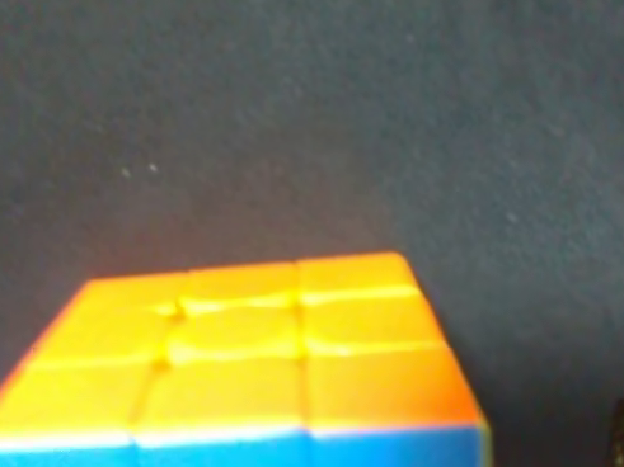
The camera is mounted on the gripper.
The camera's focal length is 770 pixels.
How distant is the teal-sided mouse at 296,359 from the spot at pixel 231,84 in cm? I can't spot any teal-sided mouse.
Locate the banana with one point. I can't find the banana in this picture.
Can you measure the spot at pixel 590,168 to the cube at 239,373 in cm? ~7.6 centimetres
